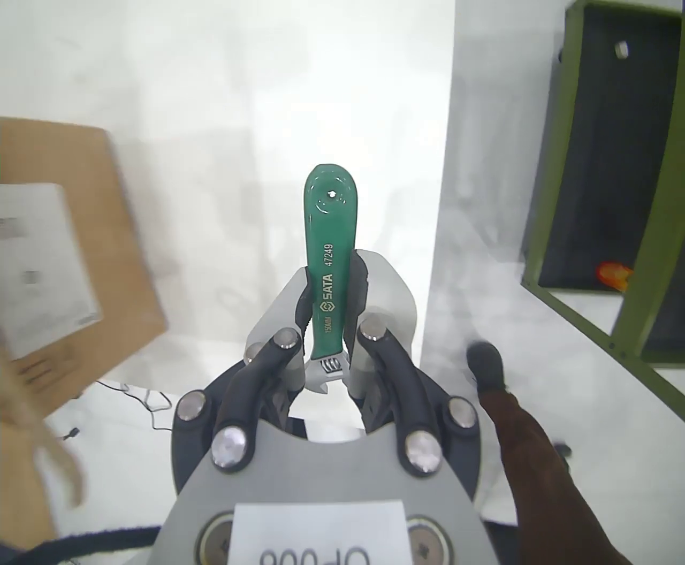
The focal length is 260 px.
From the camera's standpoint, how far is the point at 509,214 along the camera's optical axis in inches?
29.21

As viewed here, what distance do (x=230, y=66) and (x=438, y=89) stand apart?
0.554ft

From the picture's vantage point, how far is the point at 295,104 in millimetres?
206

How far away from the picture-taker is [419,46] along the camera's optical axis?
17.5cm

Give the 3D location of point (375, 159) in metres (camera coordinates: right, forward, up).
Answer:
(0.036, 0.208, 0.094)

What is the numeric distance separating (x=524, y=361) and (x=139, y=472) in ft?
7.590

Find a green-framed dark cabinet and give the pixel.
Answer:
[615,188]

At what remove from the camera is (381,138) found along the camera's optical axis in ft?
0.662

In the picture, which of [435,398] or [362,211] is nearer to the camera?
[435,398]

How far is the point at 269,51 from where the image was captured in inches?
7.72

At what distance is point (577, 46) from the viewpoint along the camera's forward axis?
0.466 m

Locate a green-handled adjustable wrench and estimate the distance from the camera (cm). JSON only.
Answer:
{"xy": [329, 252], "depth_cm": 11.0}

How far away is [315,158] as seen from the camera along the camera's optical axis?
0.218m

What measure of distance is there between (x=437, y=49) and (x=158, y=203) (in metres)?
0.287

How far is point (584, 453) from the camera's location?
94.2 centimetres

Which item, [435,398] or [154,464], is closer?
[435,398]

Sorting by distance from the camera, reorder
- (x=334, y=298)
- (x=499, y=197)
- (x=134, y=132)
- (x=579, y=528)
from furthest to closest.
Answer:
1. (x=499, y=197)
2. (x=579, y=528)
3. (x=134, y=132)
4. (x=334, y=298)

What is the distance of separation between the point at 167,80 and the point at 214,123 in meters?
0.059

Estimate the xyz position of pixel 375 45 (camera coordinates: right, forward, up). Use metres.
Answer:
(0.033, 0.181, 0.170)
